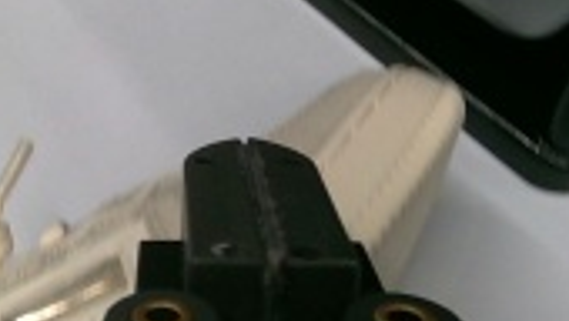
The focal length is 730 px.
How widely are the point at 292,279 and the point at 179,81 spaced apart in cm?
16.3

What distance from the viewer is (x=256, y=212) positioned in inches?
3.54

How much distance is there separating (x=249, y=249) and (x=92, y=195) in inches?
5.48

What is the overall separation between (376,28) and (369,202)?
108 millimetres

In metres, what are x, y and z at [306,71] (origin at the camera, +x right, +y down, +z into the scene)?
(0.006, -0.028, 0.237)

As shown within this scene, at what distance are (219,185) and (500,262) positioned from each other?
127mm

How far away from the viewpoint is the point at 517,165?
217 mm

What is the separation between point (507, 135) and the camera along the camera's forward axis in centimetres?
21.5

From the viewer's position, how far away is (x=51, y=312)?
110mm

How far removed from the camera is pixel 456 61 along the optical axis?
0.738 ft

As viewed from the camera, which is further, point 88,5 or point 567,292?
point 88,5

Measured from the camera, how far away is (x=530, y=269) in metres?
0.204

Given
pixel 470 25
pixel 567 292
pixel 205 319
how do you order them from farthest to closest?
pixel 470 25 > pixel 567 292 > pixel 205 319

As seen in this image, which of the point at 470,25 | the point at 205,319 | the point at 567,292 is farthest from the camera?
the point at 470,25

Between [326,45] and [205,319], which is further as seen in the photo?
[326,45]

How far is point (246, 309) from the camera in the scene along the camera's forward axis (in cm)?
8.0

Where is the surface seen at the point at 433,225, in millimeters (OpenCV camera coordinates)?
(40, 18, 210)

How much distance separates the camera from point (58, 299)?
0.364 ft

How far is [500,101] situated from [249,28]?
0.082 meters

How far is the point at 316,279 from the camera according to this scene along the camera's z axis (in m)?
0.080

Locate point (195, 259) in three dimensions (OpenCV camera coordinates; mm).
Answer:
(-10, 11, 79)

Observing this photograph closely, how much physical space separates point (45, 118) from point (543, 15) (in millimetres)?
165

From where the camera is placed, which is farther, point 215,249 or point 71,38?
point 71,38
